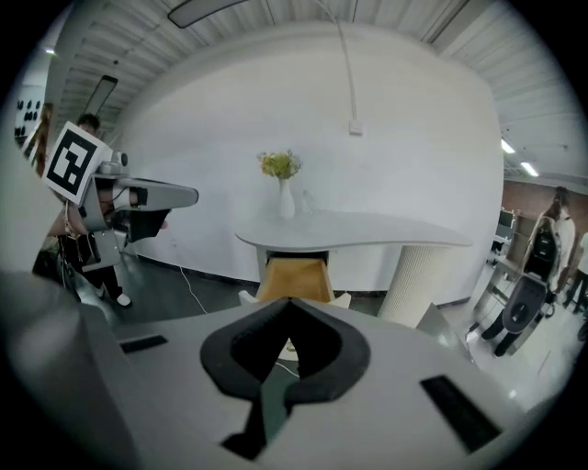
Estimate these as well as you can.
Pick the farther one: the surface at <305, 251> or the surface at <192, 241>. Answer in a sentence.
=> The surface at <192, 241> is more distant.
closer to camera: the surface at <192, 169> or the surface at <180, 192>? Answer in a sentence.
=> The closer one is the surface at <180, 192>.
What distance is the surface at <352, 162> from the camera at (centimetres)? Tell me briefly.
=> About 83.2 cm.
the depth at the surface at <390, 195> (centimetres)? Answer in a sentence.
=> That's 85.5 cm.
